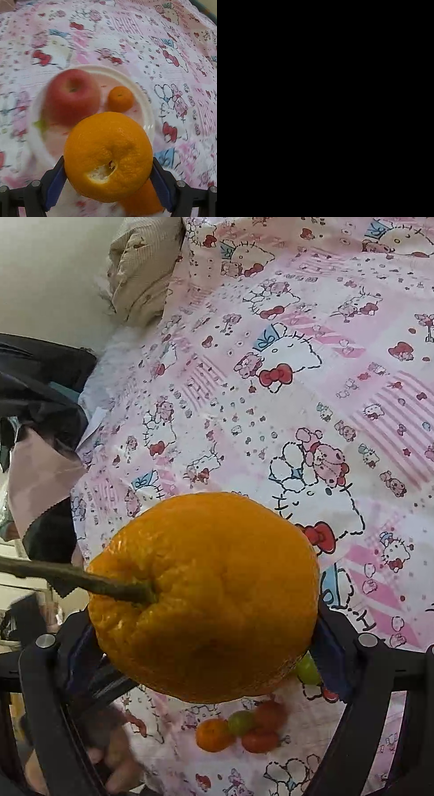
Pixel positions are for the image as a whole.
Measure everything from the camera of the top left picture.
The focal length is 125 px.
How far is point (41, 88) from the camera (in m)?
0.174
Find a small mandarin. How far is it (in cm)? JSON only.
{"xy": [120, 99], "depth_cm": 19.3}
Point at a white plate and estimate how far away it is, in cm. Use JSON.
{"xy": [145, 109], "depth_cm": 21.4}
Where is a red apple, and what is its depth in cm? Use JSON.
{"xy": [73, 97], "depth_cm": 14.0}
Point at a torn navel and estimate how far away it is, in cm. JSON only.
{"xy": [103, 171], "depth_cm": 8.7}
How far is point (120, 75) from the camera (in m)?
0.218
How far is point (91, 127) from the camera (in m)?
0.093
